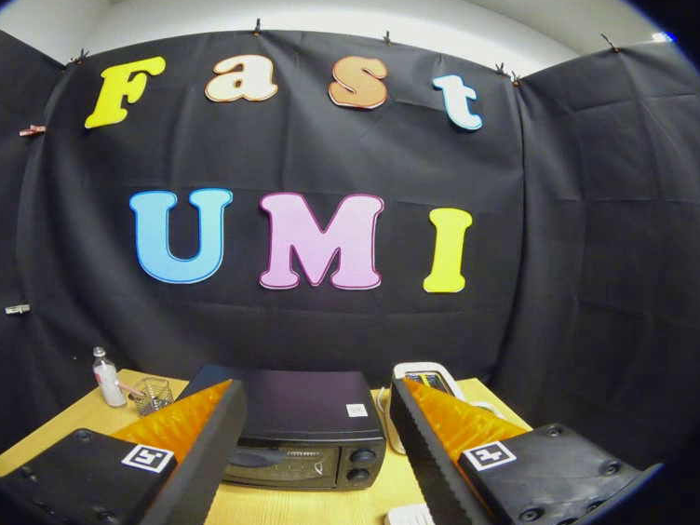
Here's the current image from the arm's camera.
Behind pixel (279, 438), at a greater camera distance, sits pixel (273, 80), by 44.7 cm.
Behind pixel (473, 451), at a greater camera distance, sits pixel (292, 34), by 72.2 cm.
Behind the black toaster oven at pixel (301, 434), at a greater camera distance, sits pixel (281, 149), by 47.2 cm.
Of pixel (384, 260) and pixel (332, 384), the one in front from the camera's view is pixel (332, 384).
